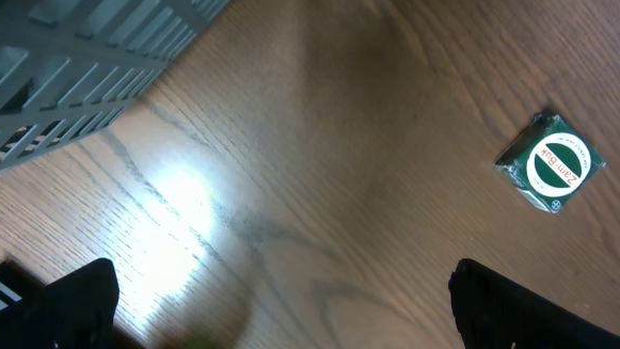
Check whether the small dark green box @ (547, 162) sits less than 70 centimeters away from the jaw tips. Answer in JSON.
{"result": true}
